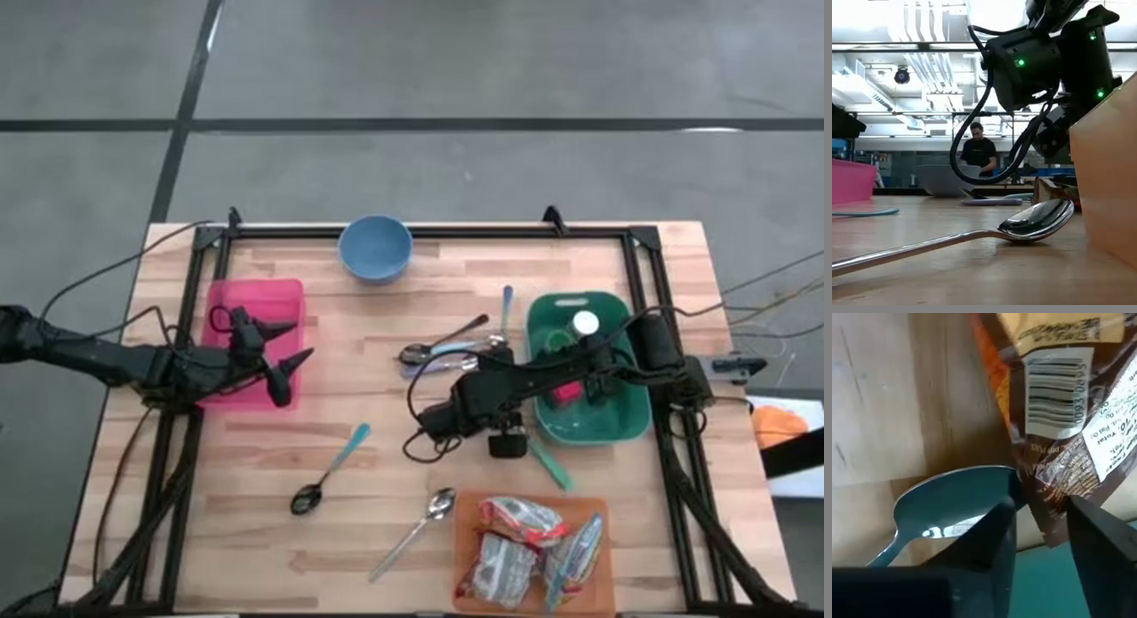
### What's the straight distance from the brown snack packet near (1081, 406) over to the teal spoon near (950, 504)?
~0.059 m

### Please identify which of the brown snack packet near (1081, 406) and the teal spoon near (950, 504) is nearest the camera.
The brown snack packet, I think.

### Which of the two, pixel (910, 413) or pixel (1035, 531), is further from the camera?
Farther: pixel (1035, 531)

